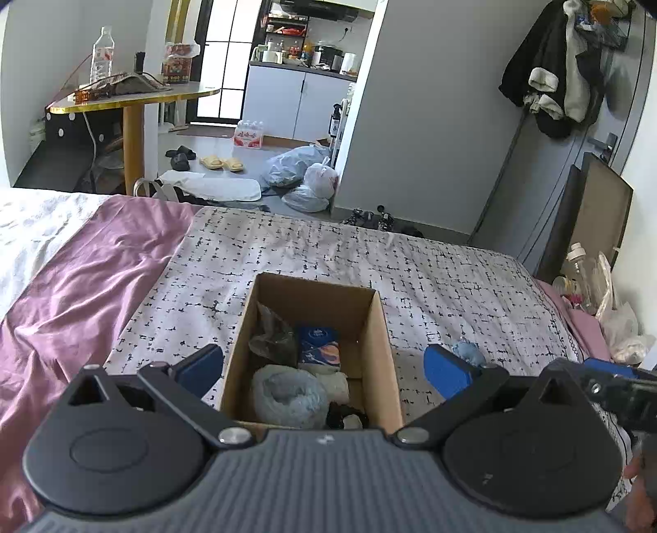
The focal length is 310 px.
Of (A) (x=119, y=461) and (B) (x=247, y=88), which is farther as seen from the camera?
(B) (x=247, y=88)

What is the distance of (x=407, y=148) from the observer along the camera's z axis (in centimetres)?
147.4

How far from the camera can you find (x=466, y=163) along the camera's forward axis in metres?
1.513

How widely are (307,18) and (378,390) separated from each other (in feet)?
10.239

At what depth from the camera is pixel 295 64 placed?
7.325 ft

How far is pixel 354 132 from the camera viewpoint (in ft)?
4.666

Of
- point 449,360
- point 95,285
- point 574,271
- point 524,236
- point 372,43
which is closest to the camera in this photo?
point 449,360

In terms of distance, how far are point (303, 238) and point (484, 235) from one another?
4.876 ft

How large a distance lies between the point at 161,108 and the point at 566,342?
3365 mm

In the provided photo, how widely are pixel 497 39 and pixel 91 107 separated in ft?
5.647

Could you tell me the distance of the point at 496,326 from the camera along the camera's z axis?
1.756 feet

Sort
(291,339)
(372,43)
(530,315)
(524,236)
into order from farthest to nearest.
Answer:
1. (524,236)
2. (372,43)
3. (530,315)
4. (291,339)

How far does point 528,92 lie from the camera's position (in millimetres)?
1019

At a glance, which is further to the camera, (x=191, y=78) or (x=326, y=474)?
(x=191, y=78)

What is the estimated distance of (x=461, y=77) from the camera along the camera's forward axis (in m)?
1.195

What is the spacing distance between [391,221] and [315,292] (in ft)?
4.279

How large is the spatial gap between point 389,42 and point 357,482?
5.204 ft

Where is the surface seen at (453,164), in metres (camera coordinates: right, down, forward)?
(0.719, -0.612, 1.523)

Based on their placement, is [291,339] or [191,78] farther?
[191,78]

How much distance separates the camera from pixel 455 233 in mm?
1798

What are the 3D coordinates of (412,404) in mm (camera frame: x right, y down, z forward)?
(116, 171, 362)

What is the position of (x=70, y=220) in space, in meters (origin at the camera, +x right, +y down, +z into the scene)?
(-0.589, -0.124, 0.517)

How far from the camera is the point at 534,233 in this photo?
125.9cm
